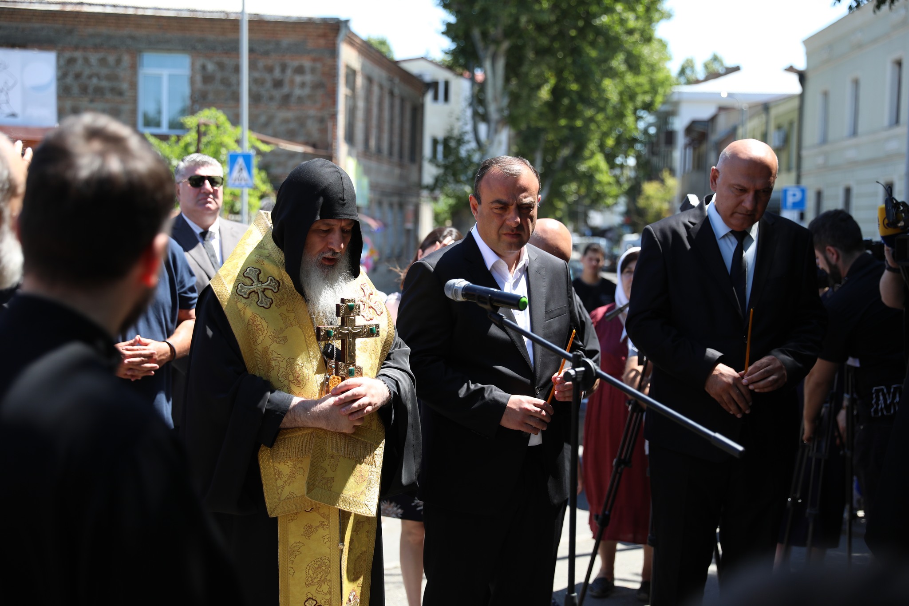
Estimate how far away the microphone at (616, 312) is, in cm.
520.3
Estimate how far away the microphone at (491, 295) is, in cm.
287.1
